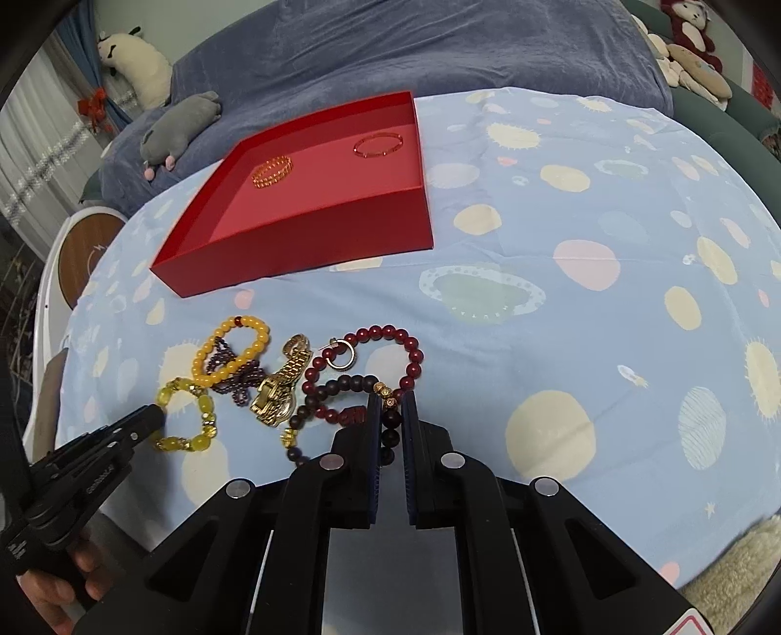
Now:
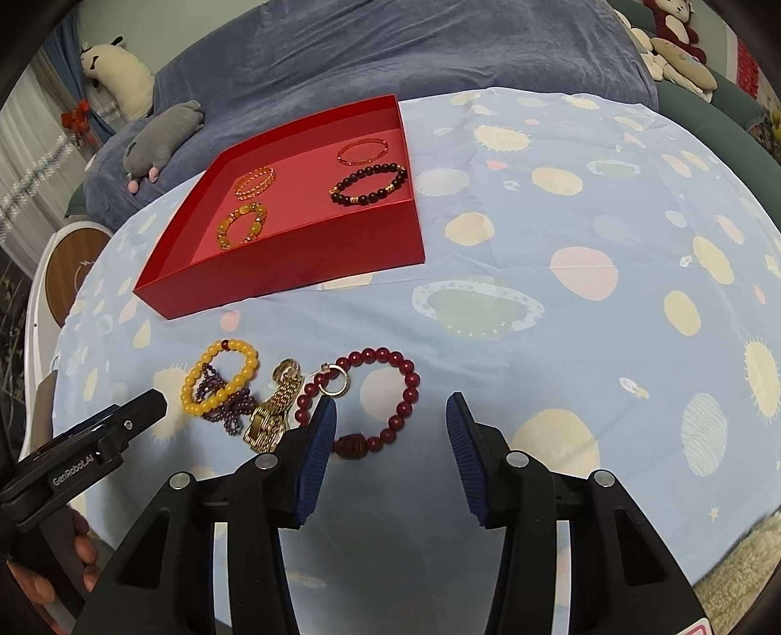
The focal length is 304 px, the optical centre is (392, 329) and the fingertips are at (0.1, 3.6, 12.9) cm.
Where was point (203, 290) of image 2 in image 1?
[218, 269]
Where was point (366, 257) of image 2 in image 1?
[377, 242]
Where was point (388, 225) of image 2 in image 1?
[399, 211]
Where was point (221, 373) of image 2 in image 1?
[233, 348]
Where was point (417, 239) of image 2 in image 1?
[426, 225]
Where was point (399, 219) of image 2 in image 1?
[409, 205]
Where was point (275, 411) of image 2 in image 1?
[282, 382]
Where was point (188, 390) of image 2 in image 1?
[199, 364]
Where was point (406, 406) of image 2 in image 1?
[408, 381]
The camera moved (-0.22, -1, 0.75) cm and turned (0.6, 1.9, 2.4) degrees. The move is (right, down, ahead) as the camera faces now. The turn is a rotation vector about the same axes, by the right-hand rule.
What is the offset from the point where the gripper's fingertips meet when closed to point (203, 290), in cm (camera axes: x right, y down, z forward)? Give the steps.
Match in image 1: (218, 269)
Lens distortion: too large to triangulate
Estimated depth ≈ 19.4 cm
Right of the camera ≈ -14.1 cm
Down from the camera ≈ -2.9 cm
From the fingertips = (right, down, depth) − fingertips = (-14.1, -2.9, 19.4) − (0.1, 3.6, 12.9) = (-14.2, -6.5, 6.5) cm
Between the fingers? no
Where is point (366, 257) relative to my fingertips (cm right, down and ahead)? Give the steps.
Match in image 1: (377, 242)
Lens distortion: too large to triangulate
Estimated depth ≈ 18.1 cm
Right of the camera = (x − centre x) × depth ÷ focal length = (366 − 392) × 18.1 ÷ 304 = -1.5 cm
Down from the camera = (y − centre y) × depth ÷ focal length = (257 − 329) × 18.1 ÷ 304 = -4.3 cm
From the fingertips = (right, down, depth) − fingertips = (-1.5, -4.3, 18.1) − (0.1, 3.6, 12.9) = (-1.6, -7.9, 5.2) cm
Between the fingers? no
